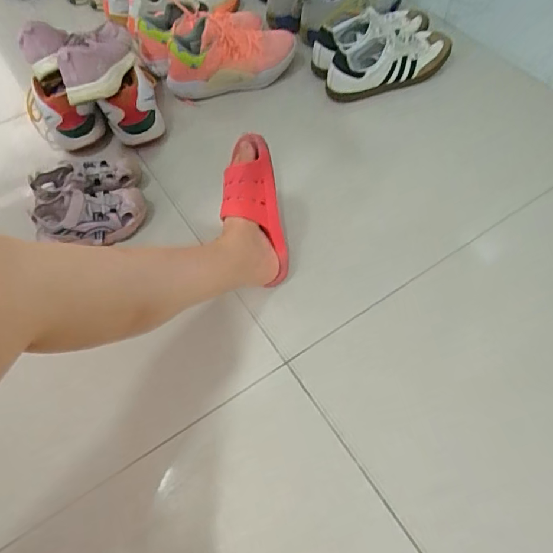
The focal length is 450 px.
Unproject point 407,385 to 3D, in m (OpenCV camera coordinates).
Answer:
(0.194, 0.161, 0.673)

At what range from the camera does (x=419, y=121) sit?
3.422ft

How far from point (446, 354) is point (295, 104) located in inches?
26.55

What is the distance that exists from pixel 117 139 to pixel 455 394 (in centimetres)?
82.2

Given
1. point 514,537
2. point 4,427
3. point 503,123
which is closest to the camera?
point 514,537

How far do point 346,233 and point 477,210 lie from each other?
0.25 meters

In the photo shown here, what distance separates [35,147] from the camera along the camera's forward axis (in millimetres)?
1110

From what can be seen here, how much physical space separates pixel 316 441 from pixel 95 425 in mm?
320

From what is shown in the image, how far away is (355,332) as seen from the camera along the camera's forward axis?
72.1cm

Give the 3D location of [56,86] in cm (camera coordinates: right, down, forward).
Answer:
(-46.9, -40.5, 96.7)

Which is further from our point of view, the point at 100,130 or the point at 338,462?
the point at 100,130

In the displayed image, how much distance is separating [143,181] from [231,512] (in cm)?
63.8

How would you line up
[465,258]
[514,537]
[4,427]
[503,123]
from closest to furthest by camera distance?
[514,537] → [4,427] → [465,258] → [503,123]

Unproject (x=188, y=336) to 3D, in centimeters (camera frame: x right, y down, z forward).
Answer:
(-13.9, 9.5, 72.1)

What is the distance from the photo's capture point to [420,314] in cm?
73.2

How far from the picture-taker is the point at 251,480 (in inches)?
24.29

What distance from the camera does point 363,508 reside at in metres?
0.59

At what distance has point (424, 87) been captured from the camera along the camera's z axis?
102.1 centimetres

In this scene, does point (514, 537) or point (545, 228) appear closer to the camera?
point (514, 537)

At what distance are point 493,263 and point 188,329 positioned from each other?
525 millimetres

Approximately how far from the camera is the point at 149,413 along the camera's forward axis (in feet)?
2.18

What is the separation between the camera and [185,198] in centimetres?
87.5

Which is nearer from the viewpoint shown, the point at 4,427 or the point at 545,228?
the point at 4,427
